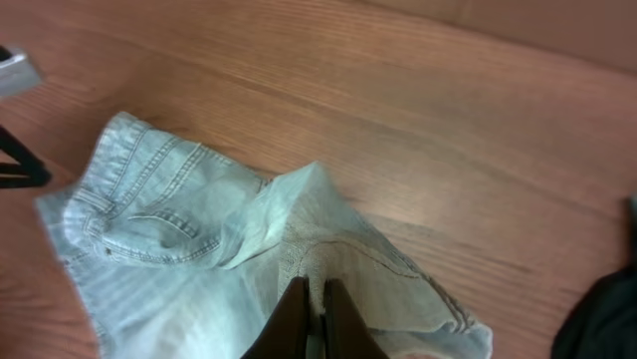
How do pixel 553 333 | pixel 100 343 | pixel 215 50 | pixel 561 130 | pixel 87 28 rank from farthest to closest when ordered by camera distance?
1. pixel 87 28
2. pixel 215 50
3. pixel 100 343
4. pixel 561 130
5. pixel 553 333

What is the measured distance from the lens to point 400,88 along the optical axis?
410 mm

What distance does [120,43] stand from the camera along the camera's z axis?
0.50m

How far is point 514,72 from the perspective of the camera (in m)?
0.39

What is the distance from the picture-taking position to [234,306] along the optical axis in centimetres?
35.8

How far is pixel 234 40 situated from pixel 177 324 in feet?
1.26

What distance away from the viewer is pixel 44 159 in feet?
1.56

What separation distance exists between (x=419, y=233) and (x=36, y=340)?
504 millimetres

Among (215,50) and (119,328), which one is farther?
(215,50)

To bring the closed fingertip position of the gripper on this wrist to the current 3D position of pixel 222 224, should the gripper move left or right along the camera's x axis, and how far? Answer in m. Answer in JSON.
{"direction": "left", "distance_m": 0.106}

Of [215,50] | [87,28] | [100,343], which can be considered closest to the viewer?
[100,343]

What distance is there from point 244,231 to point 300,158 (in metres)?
0.12

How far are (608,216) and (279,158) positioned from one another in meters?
0.37

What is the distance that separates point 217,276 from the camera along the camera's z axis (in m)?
0.37

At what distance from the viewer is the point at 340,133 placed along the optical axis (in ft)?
1.34

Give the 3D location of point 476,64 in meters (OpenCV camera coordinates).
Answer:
(0.201, -0.142, 0.401)

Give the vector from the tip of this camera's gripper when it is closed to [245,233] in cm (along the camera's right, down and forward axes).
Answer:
(-7.8, 2.8, 26.8)

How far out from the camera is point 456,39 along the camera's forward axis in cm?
41.2

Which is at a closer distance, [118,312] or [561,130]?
[561,130]

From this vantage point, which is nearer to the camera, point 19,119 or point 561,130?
point 561,130

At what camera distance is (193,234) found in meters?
0.36

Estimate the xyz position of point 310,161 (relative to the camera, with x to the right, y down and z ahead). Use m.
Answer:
(-0.007, -0.021, 0.409)

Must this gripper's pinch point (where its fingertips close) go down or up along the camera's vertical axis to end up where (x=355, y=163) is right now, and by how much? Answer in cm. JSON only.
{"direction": "up", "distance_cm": 5.3}

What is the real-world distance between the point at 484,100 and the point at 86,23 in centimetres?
61.2

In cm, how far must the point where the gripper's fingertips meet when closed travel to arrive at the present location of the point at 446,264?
30.7

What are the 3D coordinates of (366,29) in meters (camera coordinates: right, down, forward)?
(0.070, -0.201, 0.436)

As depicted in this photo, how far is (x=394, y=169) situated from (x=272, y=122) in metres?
0.17
